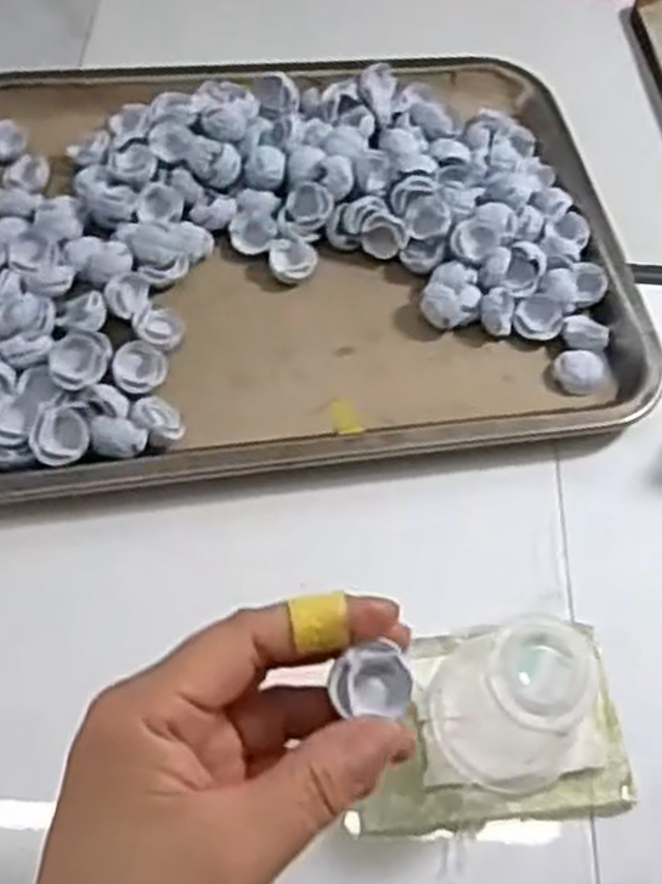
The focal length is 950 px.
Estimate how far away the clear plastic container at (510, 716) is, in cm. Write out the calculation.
Opposite edges: (419, 702), (599, 702)
Actual span ≈ 6.6 cm
Span in pixels = 599 − 419 = 180 px
Distance = focal length × actual span ÷ span in pixels = 950 × 6.6 ÷ 180 = 34.8 cm
